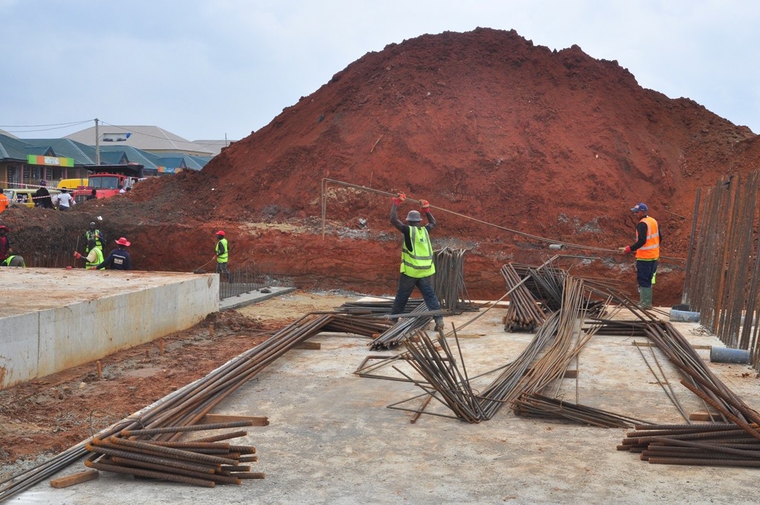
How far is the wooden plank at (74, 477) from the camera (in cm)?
437.3
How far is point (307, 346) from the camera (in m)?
8.828
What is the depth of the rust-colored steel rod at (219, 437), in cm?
459.4
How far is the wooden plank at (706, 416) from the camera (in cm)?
577.7
